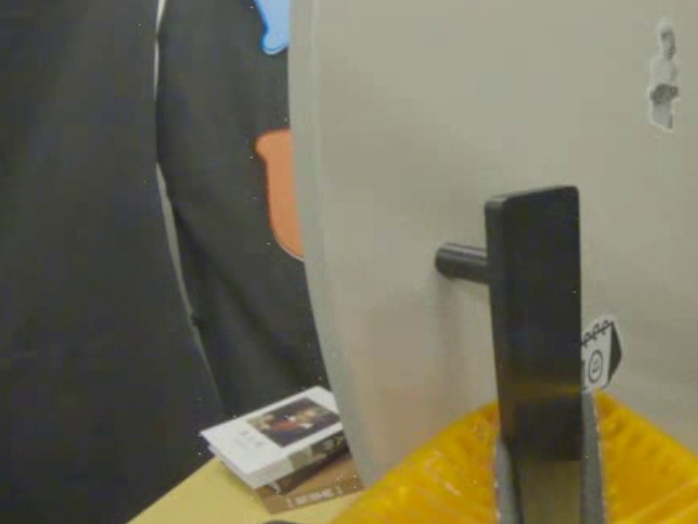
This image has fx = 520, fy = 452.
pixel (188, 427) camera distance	121.5 cm
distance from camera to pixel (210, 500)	84.3 cm
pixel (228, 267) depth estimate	118.0 cm
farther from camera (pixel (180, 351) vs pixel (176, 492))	pixel (180, 351)
